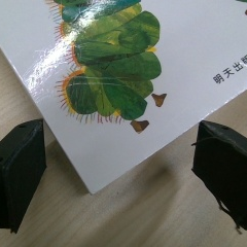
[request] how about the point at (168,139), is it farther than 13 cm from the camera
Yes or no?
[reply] no
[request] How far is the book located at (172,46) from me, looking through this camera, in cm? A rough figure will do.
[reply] 11 cm
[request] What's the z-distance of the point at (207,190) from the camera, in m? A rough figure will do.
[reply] 0.12 m
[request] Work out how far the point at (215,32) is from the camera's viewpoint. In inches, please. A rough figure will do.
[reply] 4 in
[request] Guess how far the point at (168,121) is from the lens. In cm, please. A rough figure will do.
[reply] 10 cm
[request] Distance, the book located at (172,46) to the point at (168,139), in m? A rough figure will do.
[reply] 0.04 m
